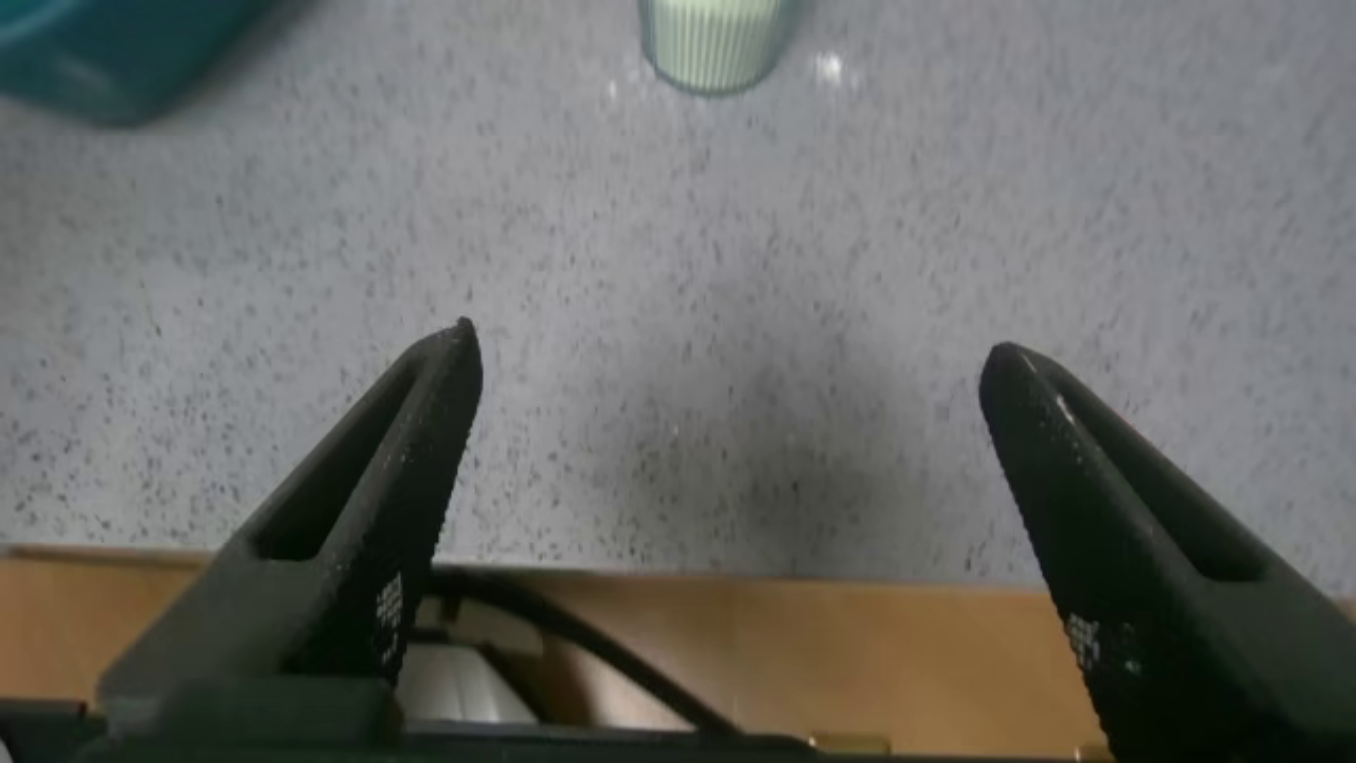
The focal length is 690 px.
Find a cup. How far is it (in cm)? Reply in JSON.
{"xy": [721, 39], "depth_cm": 30.4}
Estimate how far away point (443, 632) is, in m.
0.266
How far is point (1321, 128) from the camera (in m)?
0.342
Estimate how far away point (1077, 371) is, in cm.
30.0
